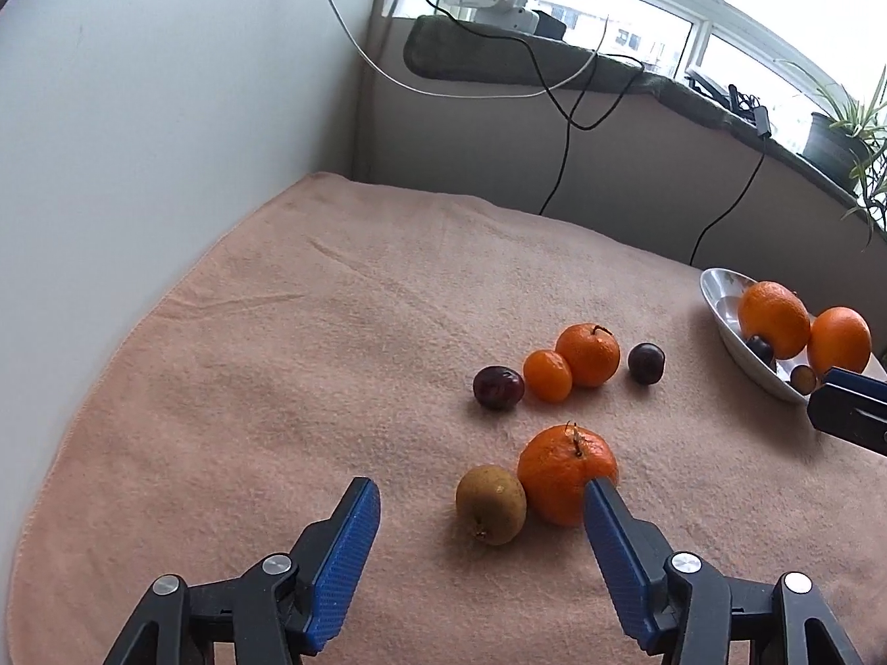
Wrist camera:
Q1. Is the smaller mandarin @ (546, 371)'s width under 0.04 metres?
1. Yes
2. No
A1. 1

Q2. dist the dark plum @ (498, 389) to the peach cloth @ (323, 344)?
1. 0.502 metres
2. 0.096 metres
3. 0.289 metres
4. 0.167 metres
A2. 2

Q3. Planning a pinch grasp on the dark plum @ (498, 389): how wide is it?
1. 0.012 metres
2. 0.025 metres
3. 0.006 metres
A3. 2

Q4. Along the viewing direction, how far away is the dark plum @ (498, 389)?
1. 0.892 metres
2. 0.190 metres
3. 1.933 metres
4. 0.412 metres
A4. 2

